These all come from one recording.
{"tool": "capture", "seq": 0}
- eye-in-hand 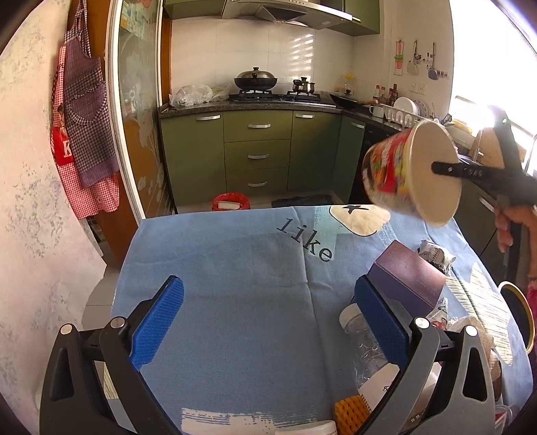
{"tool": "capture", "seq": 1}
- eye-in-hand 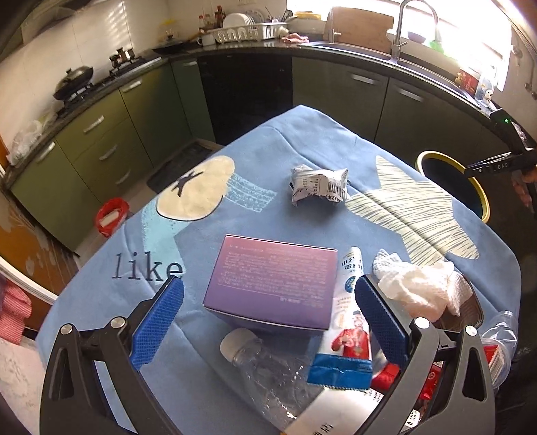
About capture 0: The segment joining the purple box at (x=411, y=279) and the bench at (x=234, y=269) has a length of 7.7 inches.
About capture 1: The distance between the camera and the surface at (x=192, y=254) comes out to 8.5 inches.
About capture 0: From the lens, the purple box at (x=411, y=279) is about 6.0 inches away.
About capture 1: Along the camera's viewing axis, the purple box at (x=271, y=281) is 4.8 inches out.
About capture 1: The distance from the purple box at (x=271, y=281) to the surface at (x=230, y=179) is 6.7 inches.
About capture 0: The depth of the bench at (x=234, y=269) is 9.8 inches.
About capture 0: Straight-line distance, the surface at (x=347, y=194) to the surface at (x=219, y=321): 59.5 inches.
